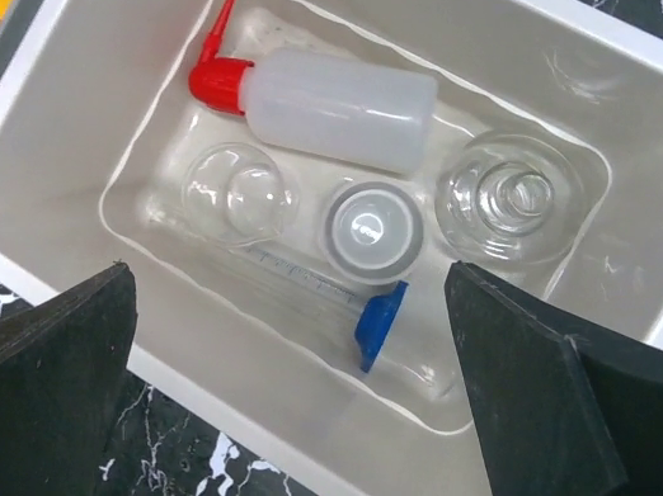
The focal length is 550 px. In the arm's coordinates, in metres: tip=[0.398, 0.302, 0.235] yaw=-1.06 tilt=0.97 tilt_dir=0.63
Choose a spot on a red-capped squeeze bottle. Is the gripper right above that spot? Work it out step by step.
Red-capped squeeze bottle: at (338, 112)
Going straight down, the gripper lands at: (342, 257)
Gap right in the picture ≈ 0.003 m
Gap up in the picture ≈ 0.083 m
Picture right, in the arm's axes = (cos(yaw), sin(yaw)) = (cos(-1.06), sin(-1.06)) = (0.489, -0.872)
Picture up, in the arm's axes = (-sin(yaw), cos(yaw)) = (0.872, 0.489)
Move = gap right * picture right + gap up * picture up = 0.003 * (0.489, -0.872) + 0.083 * (0.872, 0.489) = (0.074, 0.038) m
Target = tip + move = (0.398, 0.302) + (0.074, 0.038) = (0.472, 0.340) m
Length of the move = sqrt(0.074^2 + 0.038^2) = 0.083 m
Lined up (within 0.02 m)? 0.083 >= 0.02, so no
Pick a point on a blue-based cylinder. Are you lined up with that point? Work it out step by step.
Blue-based cylinder: at (380, 325)
Going straight down, the gripper lands at: (342, 257)
Gap right in the picture ≈ 0.023 m
Gap up in the picture ≈ -0.038 m
Picture right, in the arm's axes = (cos(yaw), sin(yaw)) = (cos(-1.06), sin(-1.06)) = (0.489, -0.872)
Picture up, in the arm's axes = (-sin(yaw), cos(yaw)) = (0.872, 0.489)
Move = gap right * picture right + gap up * picture up = 0.023 * (0.489, -0.872) + (-0.038) * (0.872, 0.489) = (-0.022, -0.039) m
Target = tip + move = (0.398, 0.302) + (-0.022, -0.039) = (0.376, 0.263) m
Length of the move = sqrt((-0.022)^2 + (-0.039)^2) = 0.045 m
Lined up (within 0.02 m)? 0.045 >= 0.02, so no
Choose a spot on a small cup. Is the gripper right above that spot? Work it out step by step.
Small cup: at (372, 227)
Going straight down, the gripper lands at: (342, 257)
Gap right in the picture ≈ 0.020 m
Gap up in the picture ≈ 0.019 m
Picture right, in the arm's axes = (cos(yaw), sin(yaw)) = (cos(-1.06), sin(-1.06)) = (0.489, -0.872)
Picture up, in the arm's axes = (-sin(yaw), cos(yaw)) = (0.872, 0.489)
Move = gap right * picture right + gap up * picture up = 0.020 * (0.489, -0.872) + 0.019 * (0.872, 0.489) = (0.026, -0.008) m
Target = tip + move = (0.398, 0.302) + (0.026, -0.008) = (0.424, 0.294) m
Length of the move = sqrt(0.026^2 + (-0.008)^2) = 0.027 m
Lined up (within 0.02 m)? 0.027 >= 0.02, so no
